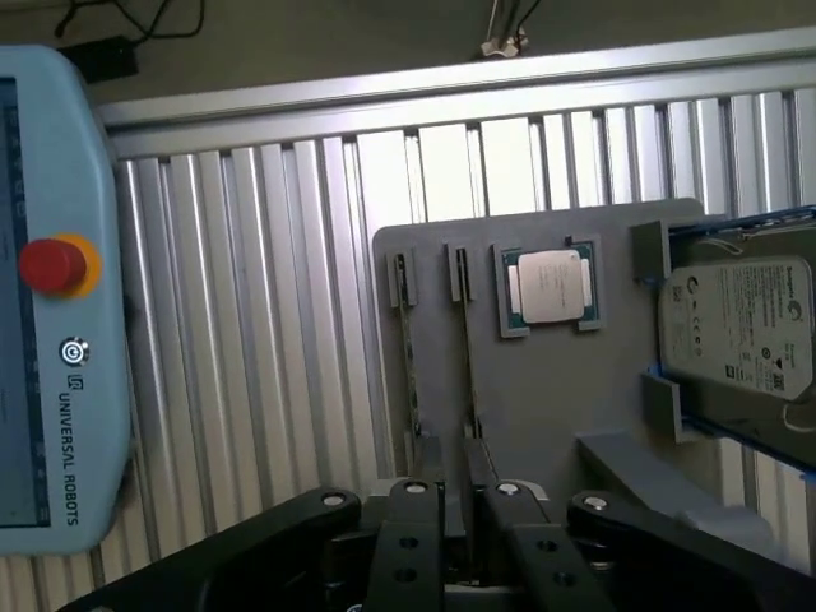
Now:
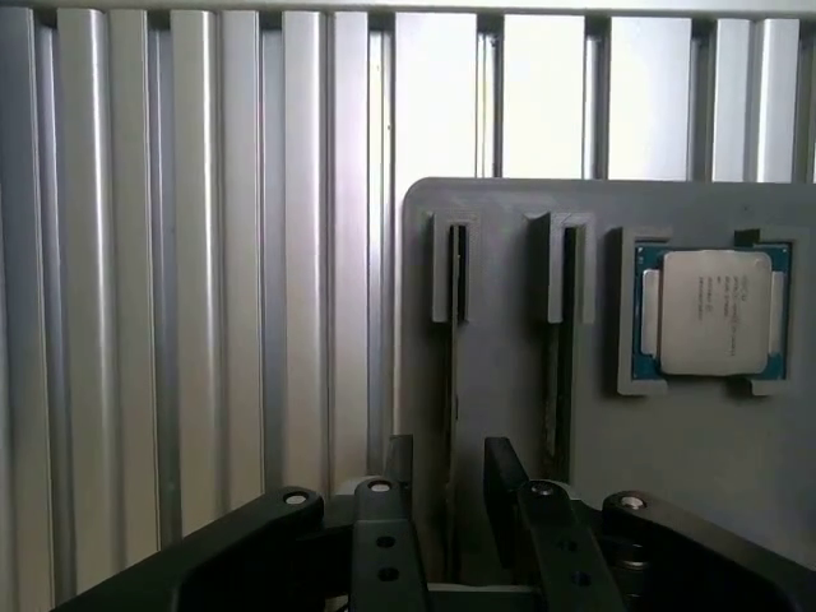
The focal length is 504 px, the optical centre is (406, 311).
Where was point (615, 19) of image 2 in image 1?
[483, 123]
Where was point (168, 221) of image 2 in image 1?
[242, 267]
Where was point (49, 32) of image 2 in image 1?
[164, 166]
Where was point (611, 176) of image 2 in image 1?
[490, 213]
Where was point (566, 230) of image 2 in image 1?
[457, 250]
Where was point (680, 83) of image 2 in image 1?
[525, 154]
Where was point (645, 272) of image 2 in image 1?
[509, 267]
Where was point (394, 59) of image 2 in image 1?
[359, 160]
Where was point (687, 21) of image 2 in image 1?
[525, 118]
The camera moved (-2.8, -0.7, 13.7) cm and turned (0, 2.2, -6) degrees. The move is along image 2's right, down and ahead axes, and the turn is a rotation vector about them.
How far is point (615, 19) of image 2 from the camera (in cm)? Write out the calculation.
Same point in image 1: (483, 123)
Lens distortion: small
Corrected for the turn = (483, 123) rotated by (0, -2.2, 6) degrees = (482, 132)
Shift in x = 482 - 615 = -133 px
Pixels from centre = 482 - 406 = 76 px
Depth = (focal length × move right - pixels from centre × move ahead) / shift = (504 × (-2.8) - 76 × 13.7) / (-133) = (-1411.2 - 1041.2) / (-133) = -2452.4 / (-133) = 18.4 cm
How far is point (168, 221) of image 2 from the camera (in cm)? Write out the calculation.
Same point in image 1: (242, 267)
Lens distortion: small
Corrected for the turn = (242, 267) rotated by (0, -2.2, 6) degrees = (226, 248)
Shift in x = 226 - 168 = 58 px
Pixels from centre = 226 - 406 = -180 px
Depth = (focal length × move right - pixels from centre × move ahead) / shift = (504 × (-2.8) - (-180) × 13.7) / 58 = (-1411.2 - (-2466)) / 58 = 1054.8 / 58 = 18.2 cm
